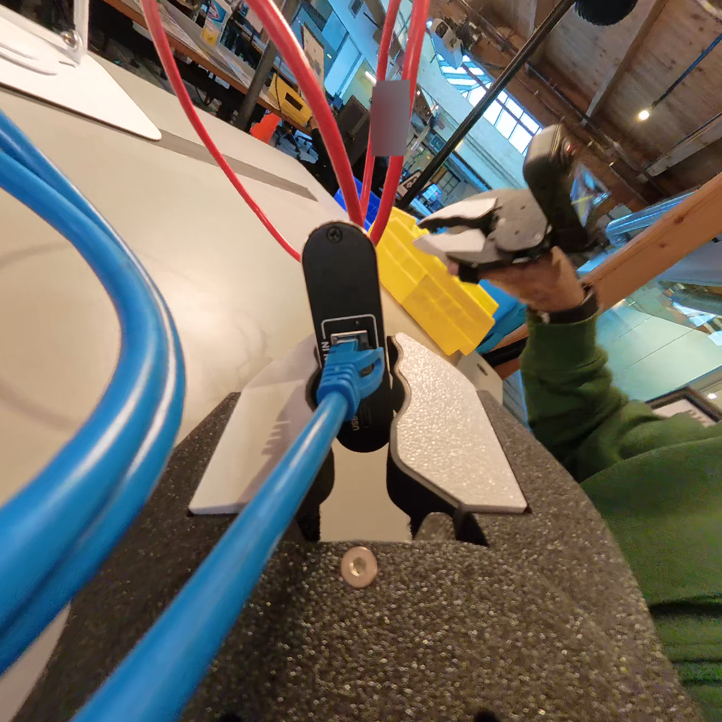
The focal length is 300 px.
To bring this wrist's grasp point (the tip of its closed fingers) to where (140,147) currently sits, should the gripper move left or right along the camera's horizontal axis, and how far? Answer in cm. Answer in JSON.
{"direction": "left", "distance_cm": 23.4}

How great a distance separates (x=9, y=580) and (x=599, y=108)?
6.80 metres

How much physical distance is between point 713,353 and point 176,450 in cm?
416.2

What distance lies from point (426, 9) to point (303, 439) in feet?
0.46

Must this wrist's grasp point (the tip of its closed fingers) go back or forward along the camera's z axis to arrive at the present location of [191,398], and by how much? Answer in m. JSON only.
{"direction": "forward", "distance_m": 0.038}

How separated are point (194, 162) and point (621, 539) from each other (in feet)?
2.01

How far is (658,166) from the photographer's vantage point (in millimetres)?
4083

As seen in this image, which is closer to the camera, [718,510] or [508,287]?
[718,510]

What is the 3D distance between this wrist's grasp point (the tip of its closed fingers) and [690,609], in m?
0.30

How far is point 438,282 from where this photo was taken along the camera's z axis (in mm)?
520

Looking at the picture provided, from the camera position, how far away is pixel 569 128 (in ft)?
16.21

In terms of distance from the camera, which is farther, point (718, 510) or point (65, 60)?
point (65, 60)

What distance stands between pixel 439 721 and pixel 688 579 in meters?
0.32

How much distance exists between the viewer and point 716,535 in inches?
8.91

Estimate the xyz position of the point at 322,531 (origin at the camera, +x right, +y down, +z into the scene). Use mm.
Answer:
(-23, 103, 183)

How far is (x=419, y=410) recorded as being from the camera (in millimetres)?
86

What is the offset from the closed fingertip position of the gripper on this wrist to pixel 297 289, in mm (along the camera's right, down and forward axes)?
(-73, -73, 208)

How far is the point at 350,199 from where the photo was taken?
0.392 feet

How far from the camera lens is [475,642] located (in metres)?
0.04

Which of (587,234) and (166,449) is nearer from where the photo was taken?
(166,449)

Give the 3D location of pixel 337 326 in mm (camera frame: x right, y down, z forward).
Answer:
(-8, -12, 106)

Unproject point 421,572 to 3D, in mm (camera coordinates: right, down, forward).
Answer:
(10, 34, 49)

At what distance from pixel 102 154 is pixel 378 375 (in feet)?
1.14

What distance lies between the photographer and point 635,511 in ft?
0.90

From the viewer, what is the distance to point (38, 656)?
9.4 cm

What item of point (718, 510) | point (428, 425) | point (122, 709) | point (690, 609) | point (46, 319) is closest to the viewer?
point (122, 709)

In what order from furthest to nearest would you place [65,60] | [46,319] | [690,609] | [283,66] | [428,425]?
1. [283,66]
2. [65,60]
3. [690,609]
4. [46,319]
5. [428,425]
